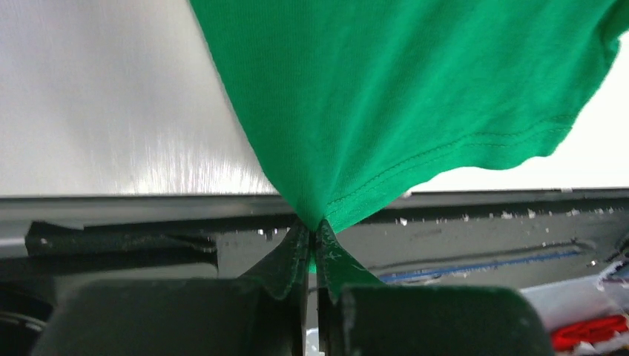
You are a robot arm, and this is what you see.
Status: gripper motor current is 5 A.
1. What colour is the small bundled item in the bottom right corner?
The small bundled item in the bottom right corner is red.
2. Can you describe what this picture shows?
A dark two-fingered gripper is pinching a piece of green fabric with a stitched hem, over a white surface with a grey and black edge.
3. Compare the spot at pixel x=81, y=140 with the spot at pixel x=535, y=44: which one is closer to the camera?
the spot at pixel x=81, y=140
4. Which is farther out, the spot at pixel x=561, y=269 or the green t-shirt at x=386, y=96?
the spot at pixel x=561, y=269
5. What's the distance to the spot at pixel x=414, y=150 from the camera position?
around 15.7 centimetres
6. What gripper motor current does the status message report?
The status message reports a gripper motor current of 5 A.
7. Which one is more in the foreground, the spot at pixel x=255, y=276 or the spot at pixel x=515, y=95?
the spot at pixel x=255, y=276
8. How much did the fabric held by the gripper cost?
I can't tell what the fabric cost from a photo.
